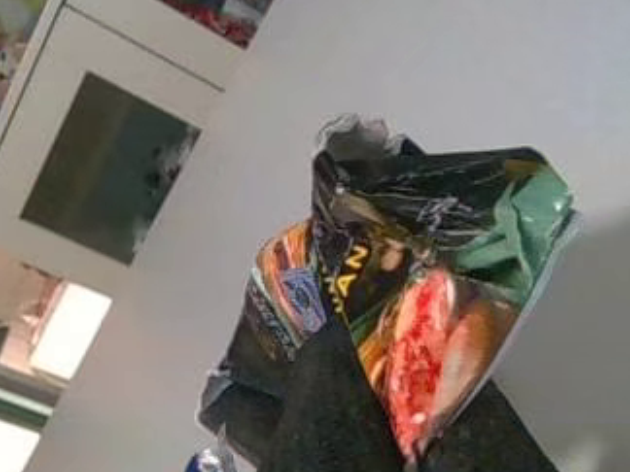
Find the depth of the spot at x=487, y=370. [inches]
2.7 inches.
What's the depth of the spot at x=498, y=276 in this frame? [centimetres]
7.4 centimetres.
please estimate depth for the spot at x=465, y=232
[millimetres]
82 millimetres.
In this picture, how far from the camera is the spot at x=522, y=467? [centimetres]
6.3 centimetres.
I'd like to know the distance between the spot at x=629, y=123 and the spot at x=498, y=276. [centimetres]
10.5 centimetres.
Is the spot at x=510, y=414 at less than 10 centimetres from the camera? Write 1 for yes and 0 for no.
1
